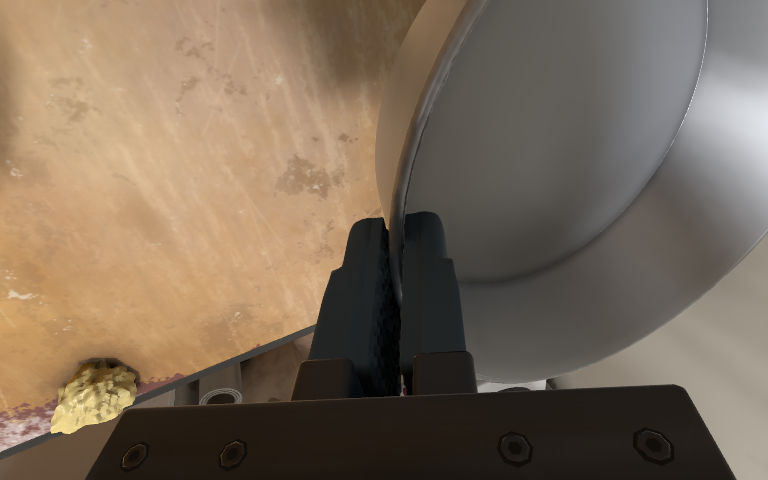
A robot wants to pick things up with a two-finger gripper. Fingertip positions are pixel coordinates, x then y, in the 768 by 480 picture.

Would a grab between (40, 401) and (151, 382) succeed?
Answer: Yes

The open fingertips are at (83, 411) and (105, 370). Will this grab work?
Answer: No

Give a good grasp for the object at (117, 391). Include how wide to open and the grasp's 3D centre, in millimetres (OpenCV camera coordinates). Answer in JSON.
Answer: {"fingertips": [[41, 386], [152, 389]], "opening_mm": 68, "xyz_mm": [-210, 110, 295]}

